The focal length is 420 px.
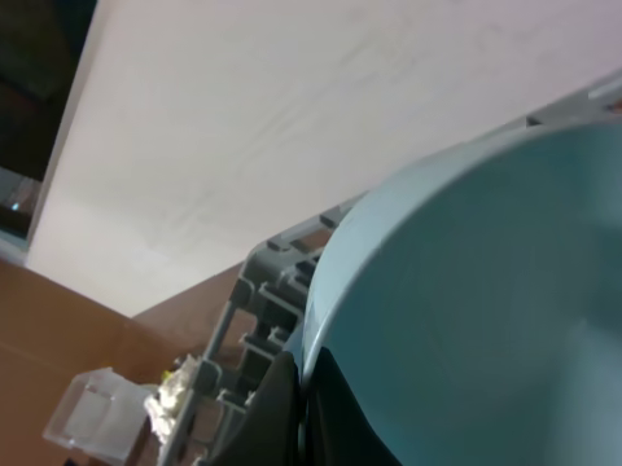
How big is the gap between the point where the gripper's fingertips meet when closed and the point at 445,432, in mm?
78

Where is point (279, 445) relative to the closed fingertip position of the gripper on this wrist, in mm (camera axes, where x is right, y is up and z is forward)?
(0, 5, -38)

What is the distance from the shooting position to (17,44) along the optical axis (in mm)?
1449

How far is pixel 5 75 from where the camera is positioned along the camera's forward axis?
1.389 metres

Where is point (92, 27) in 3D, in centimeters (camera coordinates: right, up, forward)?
(-23.6, 22.2, 44.0)

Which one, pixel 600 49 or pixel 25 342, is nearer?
pixel 600 49

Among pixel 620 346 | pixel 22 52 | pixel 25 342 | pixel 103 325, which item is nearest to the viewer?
pixel 620 346

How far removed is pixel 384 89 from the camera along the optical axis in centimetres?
40.1

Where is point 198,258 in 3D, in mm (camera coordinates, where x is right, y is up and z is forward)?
(-223, -50, 829)

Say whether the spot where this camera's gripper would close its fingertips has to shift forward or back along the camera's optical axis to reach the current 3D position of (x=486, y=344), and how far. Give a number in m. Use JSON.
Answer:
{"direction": "forward", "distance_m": 0.053}

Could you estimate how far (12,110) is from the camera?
136.6cm

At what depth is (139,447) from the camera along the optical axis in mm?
684

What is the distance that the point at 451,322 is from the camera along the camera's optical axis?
144 mm

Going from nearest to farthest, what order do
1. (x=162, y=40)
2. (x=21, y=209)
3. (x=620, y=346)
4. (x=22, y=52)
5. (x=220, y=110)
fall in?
(x=620, y=346) → (x=162, y=40) → (x=220, y=110) → (x=21, y=209) → (x=22, y=52)

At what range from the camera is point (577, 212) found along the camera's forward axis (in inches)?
5.03

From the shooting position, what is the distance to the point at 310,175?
53.2 centimetres

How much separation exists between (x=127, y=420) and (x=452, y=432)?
812mm

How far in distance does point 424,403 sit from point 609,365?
60 mm

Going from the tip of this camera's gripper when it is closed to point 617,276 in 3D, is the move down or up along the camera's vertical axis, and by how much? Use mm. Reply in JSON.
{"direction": "up", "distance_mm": 21}

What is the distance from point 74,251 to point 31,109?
73.6 centimetres

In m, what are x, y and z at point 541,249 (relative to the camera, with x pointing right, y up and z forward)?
(0.073, -0.005, 0.136)

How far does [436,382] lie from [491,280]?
40mm

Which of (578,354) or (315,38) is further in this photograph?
(315,38)

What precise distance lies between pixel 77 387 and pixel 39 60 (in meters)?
1.222

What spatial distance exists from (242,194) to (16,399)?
39.77 inches

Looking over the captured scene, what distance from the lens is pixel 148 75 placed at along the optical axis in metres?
0.471
